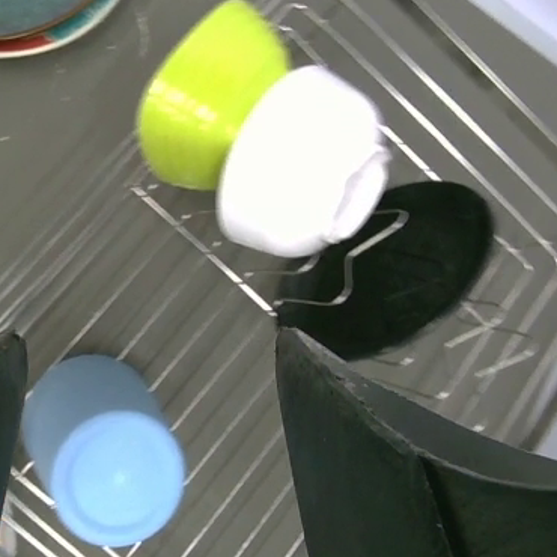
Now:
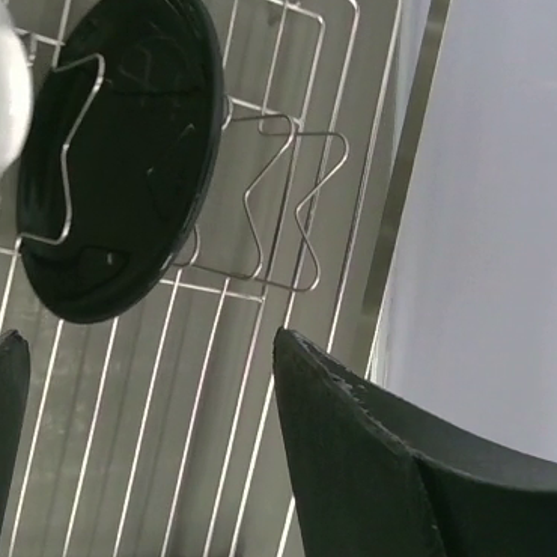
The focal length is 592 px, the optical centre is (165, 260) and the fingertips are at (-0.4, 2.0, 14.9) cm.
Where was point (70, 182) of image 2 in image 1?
[353, 274]
